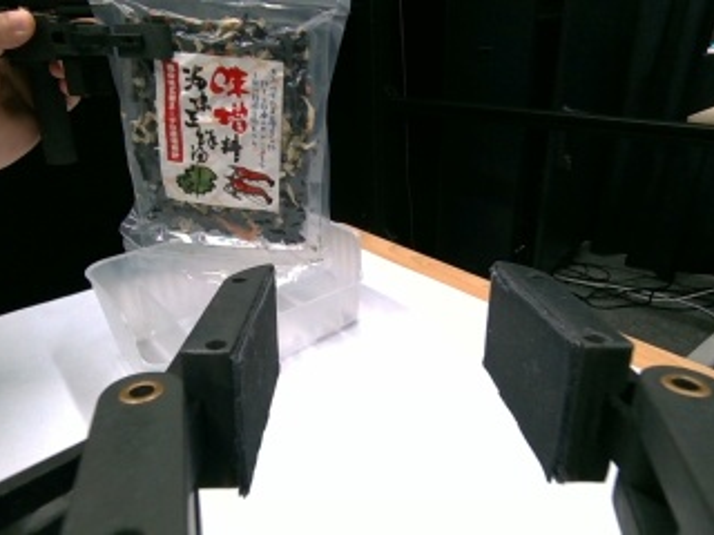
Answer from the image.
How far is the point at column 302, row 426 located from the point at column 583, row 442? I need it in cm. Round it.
32 centimetres.
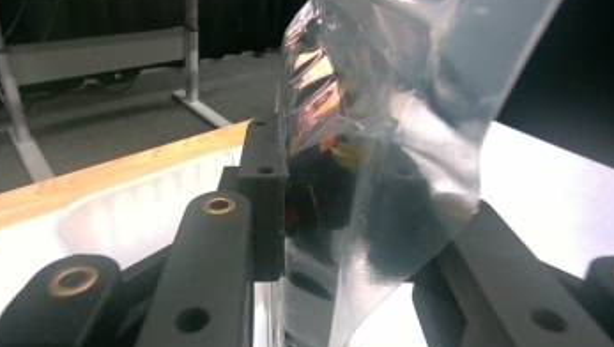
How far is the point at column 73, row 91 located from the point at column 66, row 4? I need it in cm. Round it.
47 centimetres.
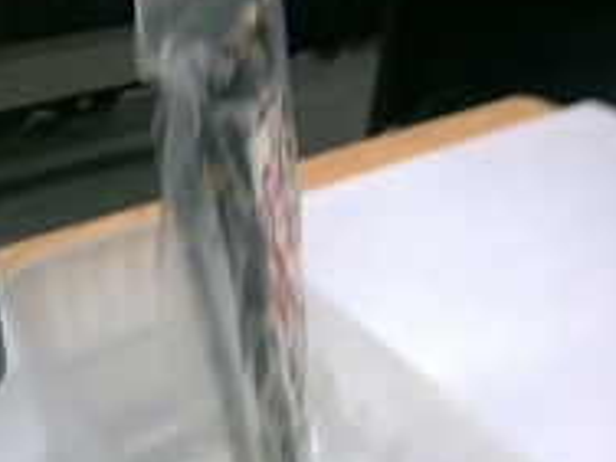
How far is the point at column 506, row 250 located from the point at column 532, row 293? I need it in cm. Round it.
5 centimetres.
